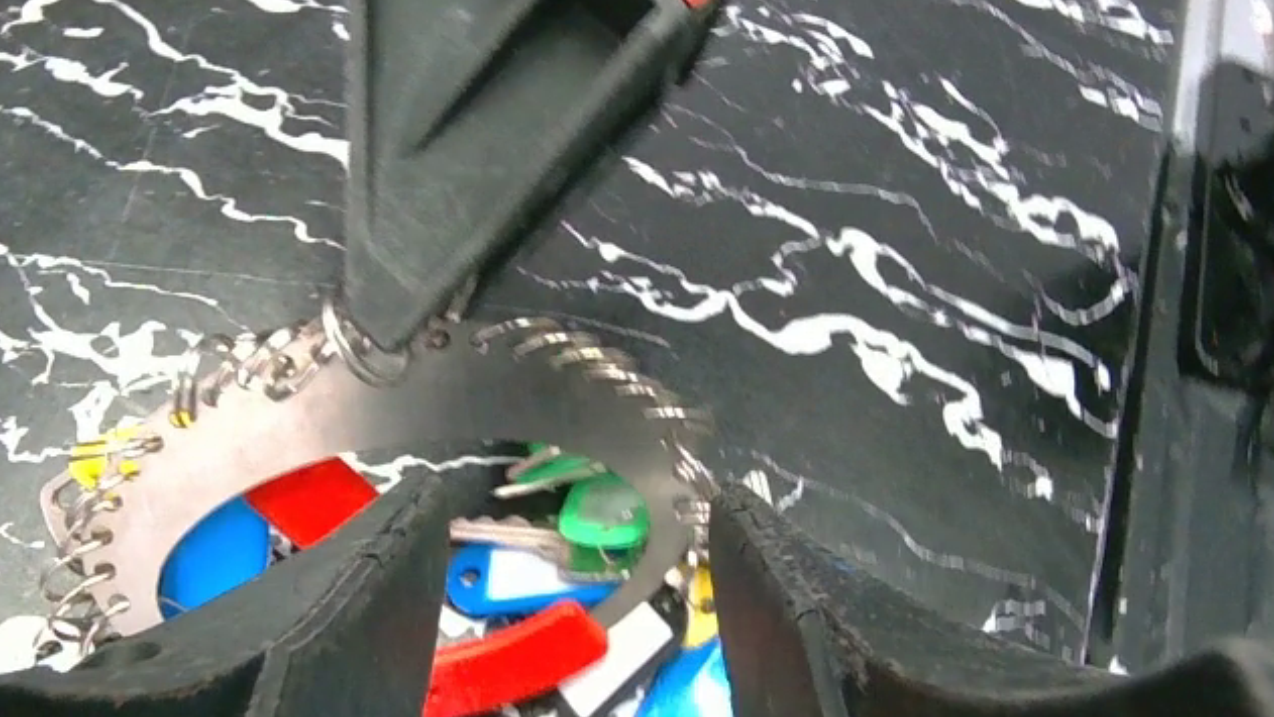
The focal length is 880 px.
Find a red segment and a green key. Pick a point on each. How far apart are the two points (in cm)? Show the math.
Red segment: pixel (501, 667), depth ≈ 20.0 cm
Green key: pixel (602, 516), depth ≈ 21.3 cm
Gap across the image ≈ 4.0 cm
Depth gap = 21.3 - 20.0 = 1.3 cm
Distance = √(gap across the image² + depth gap²) = √(4.0² + 1.3²) = 4.2 cm
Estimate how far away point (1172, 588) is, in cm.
26.2
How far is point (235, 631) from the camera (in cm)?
8.0
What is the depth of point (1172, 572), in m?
0.265
